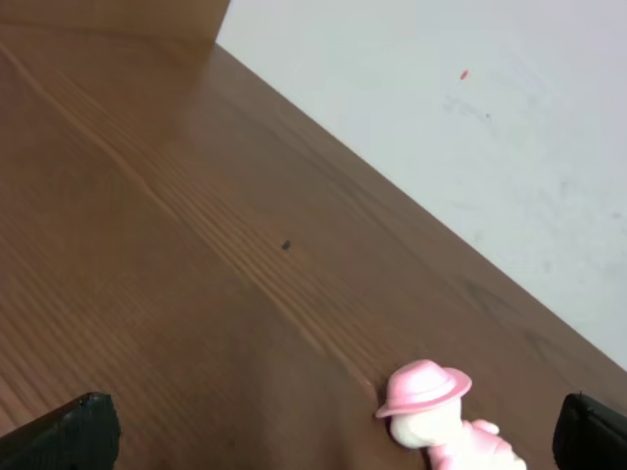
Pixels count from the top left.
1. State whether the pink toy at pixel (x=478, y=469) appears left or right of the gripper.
Right, that's it.
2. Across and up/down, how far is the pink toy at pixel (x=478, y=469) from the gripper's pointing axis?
It's 94 mm right and 172 mm down in the gripper's frame.
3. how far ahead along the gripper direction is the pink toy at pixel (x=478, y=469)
Approximately 126 mm.
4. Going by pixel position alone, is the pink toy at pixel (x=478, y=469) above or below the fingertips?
In the image, the pink toy at pixel (x=478, y=469) is below the fingertips.
